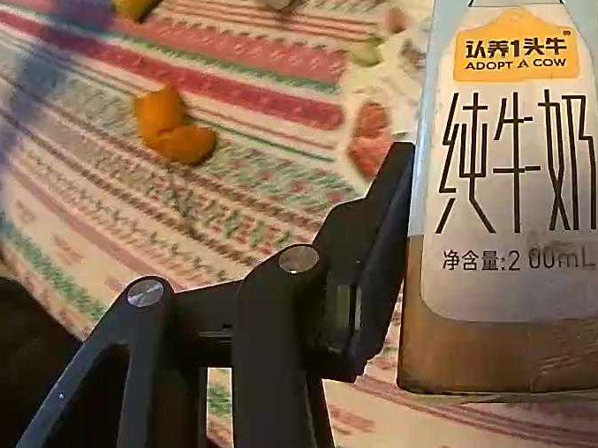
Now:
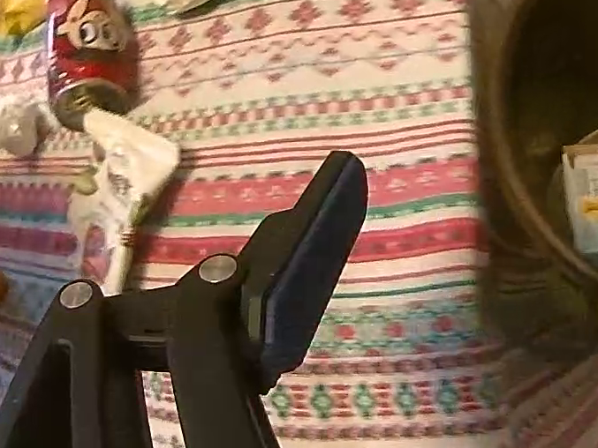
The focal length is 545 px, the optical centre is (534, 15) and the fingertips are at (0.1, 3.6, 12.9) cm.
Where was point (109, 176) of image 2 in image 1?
[405, 51]
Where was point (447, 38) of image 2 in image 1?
out of view
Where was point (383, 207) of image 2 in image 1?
out of view
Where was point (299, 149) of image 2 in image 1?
out of view
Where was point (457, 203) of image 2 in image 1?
out of view
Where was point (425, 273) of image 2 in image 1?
out of view
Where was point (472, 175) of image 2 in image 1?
out of view
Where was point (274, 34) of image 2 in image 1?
out of view
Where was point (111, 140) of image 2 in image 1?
[419, 12]
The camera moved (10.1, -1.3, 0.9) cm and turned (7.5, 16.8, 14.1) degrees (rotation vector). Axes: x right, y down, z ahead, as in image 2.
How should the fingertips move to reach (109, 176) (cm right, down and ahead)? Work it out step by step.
In image 1: (405, 51)
Lens distortion: too large to triangulate
Estimated depth ≈ 20.5 cm
Right of the camera ≈ -21.6 cm
Down from the camera ≈ 8.2 cm
From the fingertips = (right, down, depth) - fingertips = (-21.6, 8.2, 20.5) - (0.1, 3.6, 12.9) = (-21.7, 4.6, 7.6) cm
Between the fingers? no
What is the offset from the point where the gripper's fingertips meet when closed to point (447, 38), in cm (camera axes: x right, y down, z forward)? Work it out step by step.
In image 1: out of view, so can't triangulate
Estimated depth ≈ 26.8 cm
Right of the camera = (x - centre x) * depth / focal length = (447 - 534) * 26.8 / 545 = -4.3 cm
Down from the camera = (y - centre y) * depth / focal length = (38 - 15) * 26.8 / 545 = 1.1 cm
From the fingertips = (right, down, depth) - fingertips = (-4.3, 1.1, 26.8) - (0.1, 3.6, 12.9) = (-4.4, -2.5, 13.9) cm
Between the fingers? no
